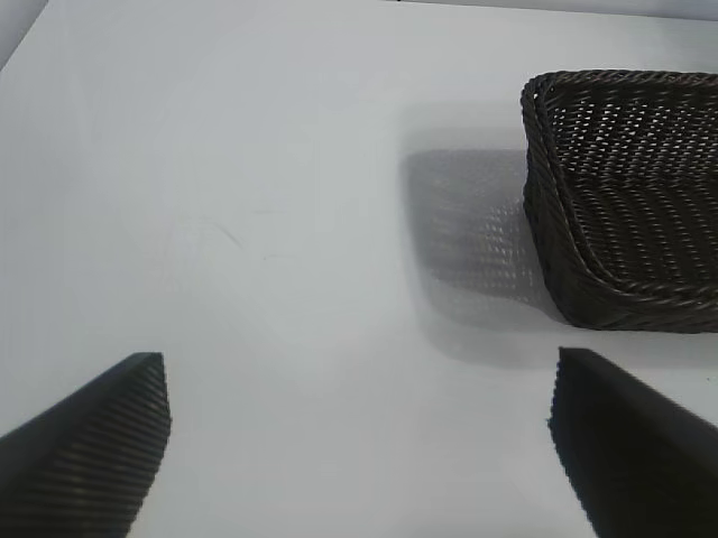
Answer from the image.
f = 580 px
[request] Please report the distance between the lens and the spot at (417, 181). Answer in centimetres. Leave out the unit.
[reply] 48.8
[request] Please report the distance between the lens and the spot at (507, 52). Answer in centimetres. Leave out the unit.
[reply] 60.7
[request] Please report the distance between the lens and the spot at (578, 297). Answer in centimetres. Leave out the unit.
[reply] 38.1
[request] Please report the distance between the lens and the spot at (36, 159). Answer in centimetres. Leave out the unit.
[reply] 47.0
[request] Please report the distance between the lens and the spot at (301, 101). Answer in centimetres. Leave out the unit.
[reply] 53.8
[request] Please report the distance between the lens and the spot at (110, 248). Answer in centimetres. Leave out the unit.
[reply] 42.2
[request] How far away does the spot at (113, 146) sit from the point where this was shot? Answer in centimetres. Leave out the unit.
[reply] 48.6
